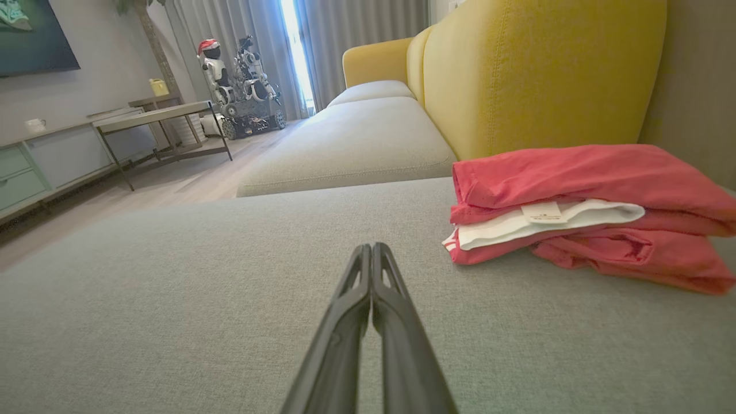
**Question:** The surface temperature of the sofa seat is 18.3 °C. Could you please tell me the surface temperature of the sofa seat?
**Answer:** The surface temperature of the sofa seat is 18.3 °C.

**Question:** So how far away from us is the point at column 574, row 172 in this picture (m)?
**Answer:** 0.224 m

**Question:** Distance of the surface at column 597, row 225 relative to the point at column 574, row 172 (m)?
**Answer:** 0.048 m

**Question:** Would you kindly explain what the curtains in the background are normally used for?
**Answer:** Curtains are normally used to block light and give privacy at a window.

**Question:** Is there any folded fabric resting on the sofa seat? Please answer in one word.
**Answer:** Yes

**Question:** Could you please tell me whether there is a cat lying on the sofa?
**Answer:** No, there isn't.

**Question:** Compared with the surface at column 499, row 260, is the surface at column 566, row 387 closer to the camera?
**Answer:** yes

